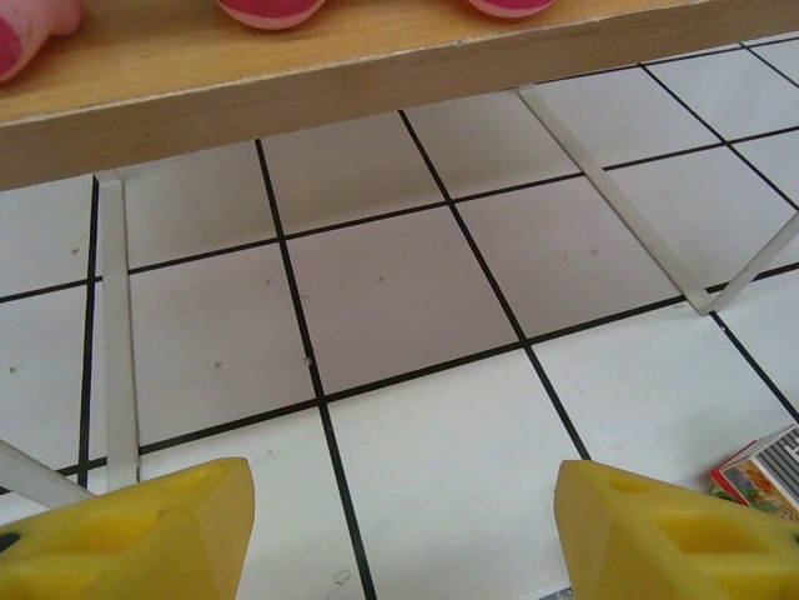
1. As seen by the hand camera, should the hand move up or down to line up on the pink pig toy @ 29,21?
Up.
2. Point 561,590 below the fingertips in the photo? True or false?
True.
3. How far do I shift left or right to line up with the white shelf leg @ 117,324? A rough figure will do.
Left: 138 millimeters.
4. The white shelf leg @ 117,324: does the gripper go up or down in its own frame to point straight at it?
Down.
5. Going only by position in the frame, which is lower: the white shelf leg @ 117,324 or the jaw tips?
The jaw tips.
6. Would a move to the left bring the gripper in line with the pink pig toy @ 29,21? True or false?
True.
